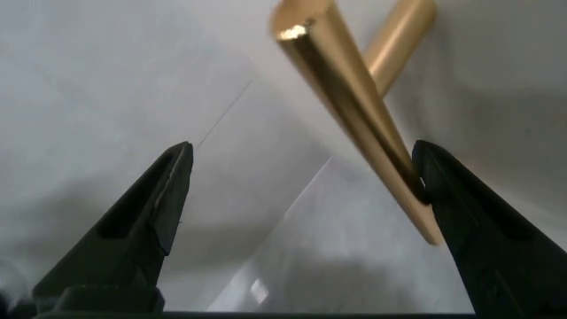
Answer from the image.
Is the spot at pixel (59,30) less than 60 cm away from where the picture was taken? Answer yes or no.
yes
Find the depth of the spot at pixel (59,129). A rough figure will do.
Around 48 cm.
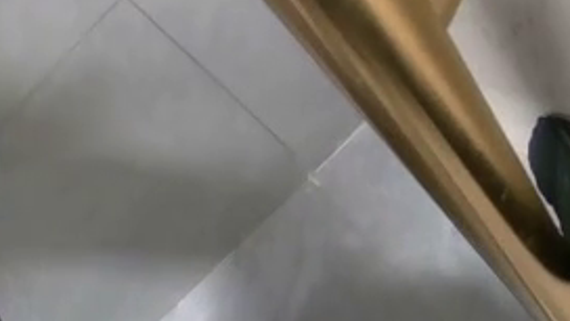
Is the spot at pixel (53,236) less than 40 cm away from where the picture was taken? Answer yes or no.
no
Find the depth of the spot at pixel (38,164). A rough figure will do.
Around 72 cm.
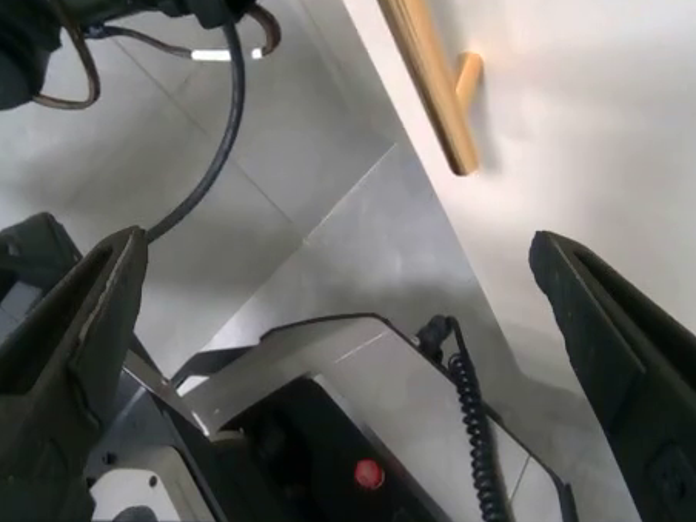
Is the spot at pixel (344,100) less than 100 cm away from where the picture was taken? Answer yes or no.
yes
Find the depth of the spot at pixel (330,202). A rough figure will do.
Around 98 cm.
